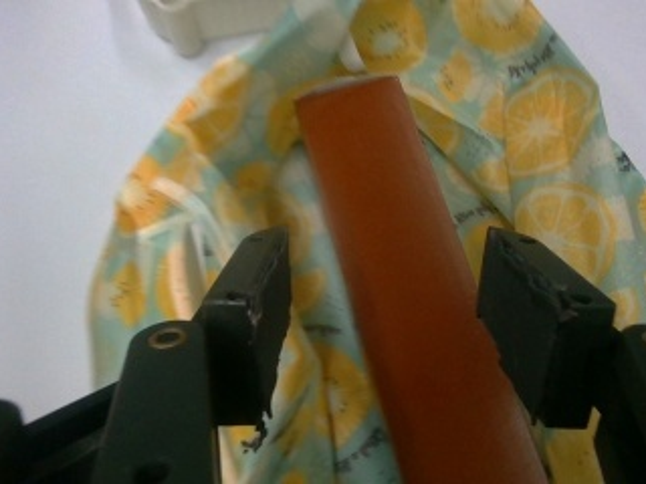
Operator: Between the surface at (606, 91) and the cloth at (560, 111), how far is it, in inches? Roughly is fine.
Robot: It's about 5 in.
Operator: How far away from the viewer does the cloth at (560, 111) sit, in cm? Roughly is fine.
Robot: I'd say 19 cm.
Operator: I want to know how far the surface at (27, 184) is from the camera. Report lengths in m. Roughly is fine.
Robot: I'd estimate 0.24 m.
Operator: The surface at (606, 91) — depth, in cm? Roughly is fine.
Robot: Roughly 27 cm.
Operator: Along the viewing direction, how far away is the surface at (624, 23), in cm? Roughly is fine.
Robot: Looks like 29 cm.
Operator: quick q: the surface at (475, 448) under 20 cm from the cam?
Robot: Yep
